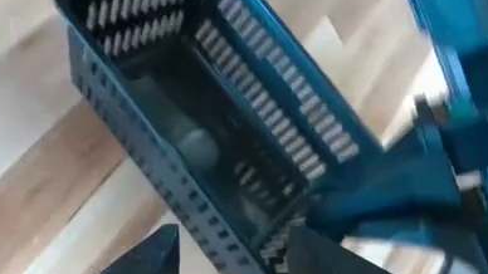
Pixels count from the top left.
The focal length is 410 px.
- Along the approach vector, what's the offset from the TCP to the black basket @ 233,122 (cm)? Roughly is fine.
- 18 cm
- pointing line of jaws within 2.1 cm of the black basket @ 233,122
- Yes
